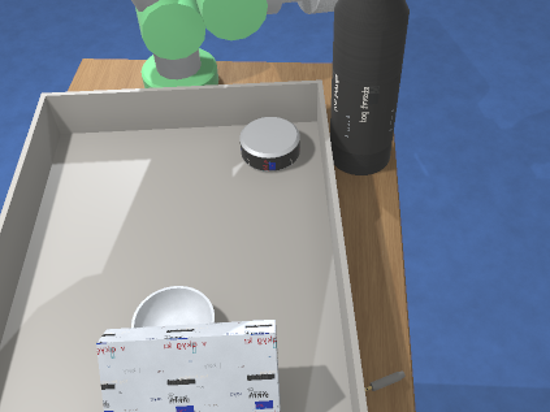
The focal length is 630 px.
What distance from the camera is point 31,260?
2.611 ft

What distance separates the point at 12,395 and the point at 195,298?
0.708 ft

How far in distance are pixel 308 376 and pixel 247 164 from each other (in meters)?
0.333

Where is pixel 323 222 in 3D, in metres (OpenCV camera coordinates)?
(0.063, 0.022, 0.817)

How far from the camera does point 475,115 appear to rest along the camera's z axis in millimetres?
1959

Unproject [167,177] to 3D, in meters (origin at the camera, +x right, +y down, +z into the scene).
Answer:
(-0.151, -0.040, 0.884)

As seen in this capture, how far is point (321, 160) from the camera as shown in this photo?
894 millimetres

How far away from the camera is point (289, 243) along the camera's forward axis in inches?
31.34

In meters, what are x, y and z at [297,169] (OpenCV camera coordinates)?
(0.032, -0.051, 0.884)

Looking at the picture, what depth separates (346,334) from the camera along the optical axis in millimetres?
663

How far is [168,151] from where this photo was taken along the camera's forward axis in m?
0.919

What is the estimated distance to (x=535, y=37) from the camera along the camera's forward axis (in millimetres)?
2230

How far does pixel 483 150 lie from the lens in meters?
1.853

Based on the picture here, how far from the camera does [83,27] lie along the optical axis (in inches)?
93.28
